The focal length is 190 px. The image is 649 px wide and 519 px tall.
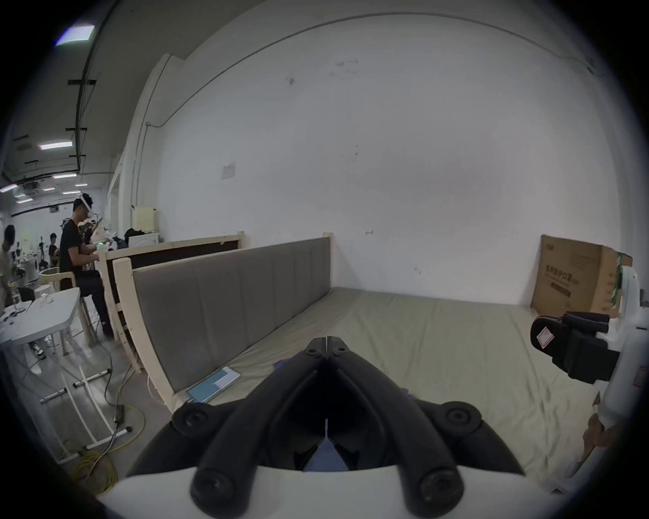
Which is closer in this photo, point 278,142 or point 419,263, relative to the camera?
point 419,263

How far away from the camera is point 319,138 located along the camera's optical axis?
125.1 centimetres

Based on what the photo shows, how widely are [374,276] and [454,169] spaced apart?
88.9 cm

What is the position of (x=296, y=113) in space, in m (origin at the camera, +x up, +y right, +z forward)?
(1.222, -0.237, 1.281)

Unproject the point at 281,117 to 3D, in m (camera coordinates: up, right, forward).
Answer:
(1.237, -0.373, 1.341)

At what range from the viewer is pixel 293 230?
1.471 metres

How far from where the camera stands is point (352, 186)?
1227 millimetres

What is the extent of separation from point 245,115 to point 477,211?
7.163ft

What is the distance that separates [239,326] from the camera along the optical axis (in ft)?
1.945

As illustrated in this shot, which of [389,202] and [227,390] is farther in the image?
[389,202]

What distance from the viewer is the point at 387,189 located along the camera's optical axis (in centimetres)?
113.6

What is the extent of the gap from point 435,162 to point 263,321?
50.87 inches

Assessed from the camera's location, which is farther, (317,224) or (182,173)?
(182,173)

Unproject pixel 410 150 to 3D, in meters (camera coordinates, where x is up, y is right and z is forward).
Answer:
(0.702, 0.544, 1.024)

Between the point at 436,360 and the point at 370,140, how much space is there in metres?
1.295

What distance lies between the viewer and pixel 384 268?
1237 millimetres

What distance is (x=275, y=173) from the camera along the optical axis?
57.26 inches

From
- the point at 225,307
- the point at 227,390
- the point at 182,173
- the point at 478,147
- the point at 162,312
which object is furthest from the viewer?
the point at 182,173

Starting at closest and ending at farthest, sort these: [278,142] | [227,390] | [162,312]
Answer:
1. [162,312]
2. [227,390]
3. [278,142]

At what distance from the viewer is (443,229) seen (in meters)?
1.036

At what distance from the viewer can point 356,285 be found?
52.60 inches

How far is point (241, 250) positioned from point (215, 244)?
1.003m

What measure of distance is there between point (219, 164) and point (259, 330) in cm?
188.9
